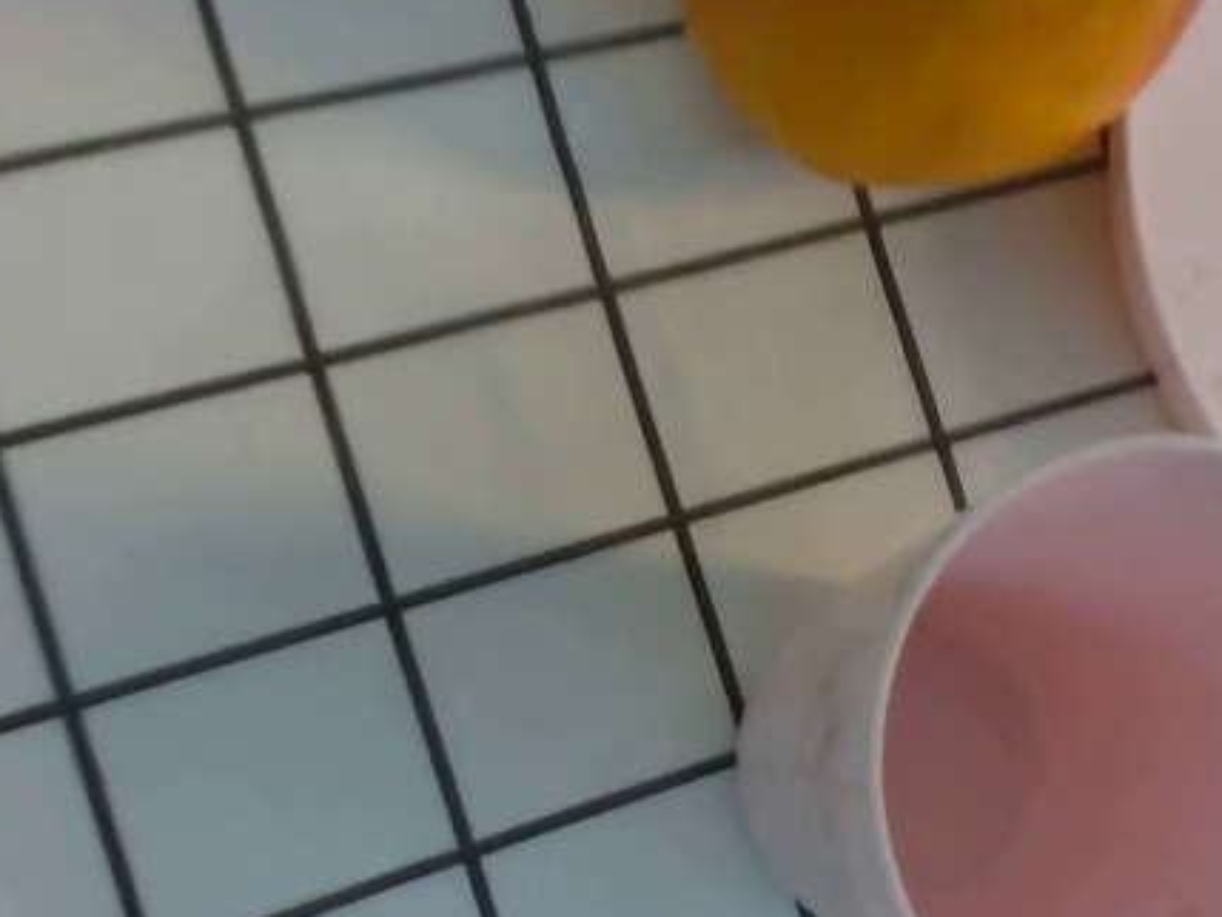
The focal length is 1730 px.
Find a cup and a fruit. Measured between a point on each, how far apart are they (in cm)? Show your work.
Cup: pixel (1118, 764), depth: about 28.3 cm
Fruit: pixel (890, 72), depth: about 25.0 cm
Gap across the image: about 11.0 cm
Depth gap = 28.3 - 25.0 = 3.3 cm
Straight-line distance = sqrt(gap across the image^2 + depth gap^2) = sqrt(11.0^2 + 3.3^2) = 11.5 cm
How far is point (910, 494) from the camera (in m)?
0.307
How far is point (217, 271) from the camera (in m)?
0.282
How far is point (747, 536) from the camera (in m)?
0.299
